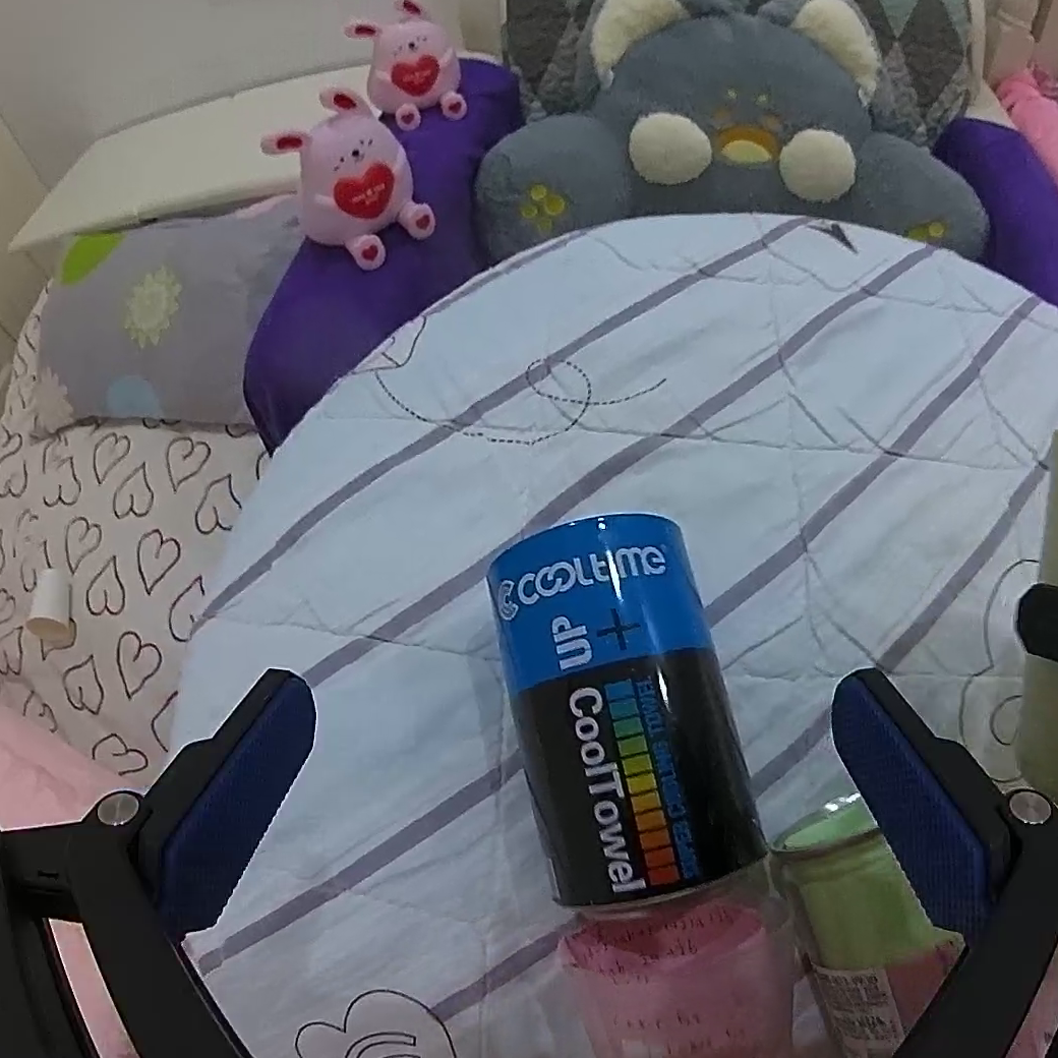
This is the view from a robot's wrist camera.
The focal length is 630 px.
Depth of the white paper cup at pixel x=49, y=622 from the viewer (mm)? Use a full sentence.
The camera sees the white paper cup at pixel x=49, y=622 at a depth of 646 mm.
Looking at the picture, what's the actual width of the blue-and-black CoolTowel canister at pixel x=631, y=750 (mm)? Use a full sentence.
The estimated width of the blue-and-black CoolTowel canister at pixel x=631, y=750 is 58 mm.
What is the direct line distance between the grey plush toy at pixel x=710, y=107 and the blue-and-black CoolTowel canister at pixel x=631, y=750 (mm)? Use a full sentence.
The actual distance between the grey plush toy at pixel x=710, y=107 and the blue-and-black CoolTowel canister at pixel x=631, y=750 is close to 703 mm.
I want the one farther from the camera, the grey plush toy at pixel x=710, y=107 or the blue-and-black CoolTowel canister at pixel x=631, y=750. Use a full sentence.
Looking at the grey plush toy at pixel x=710, y=107 and the blue-and-black CoolTowel canister at pixel x=631, y=750, the one further back is the grey plush toy.
